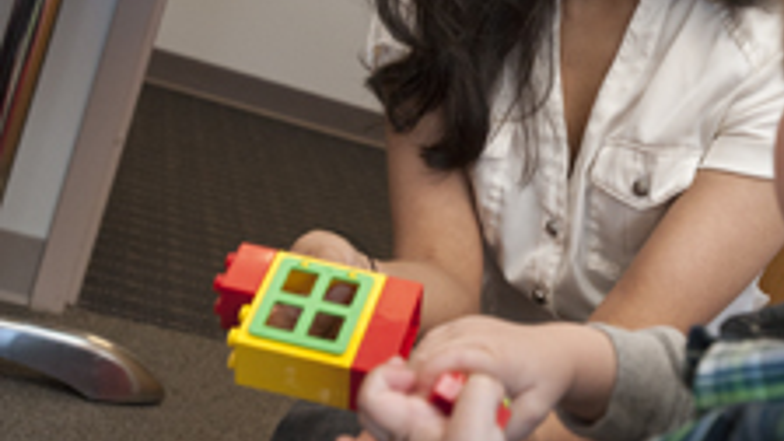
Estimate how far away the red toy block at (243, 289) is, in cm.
78.9
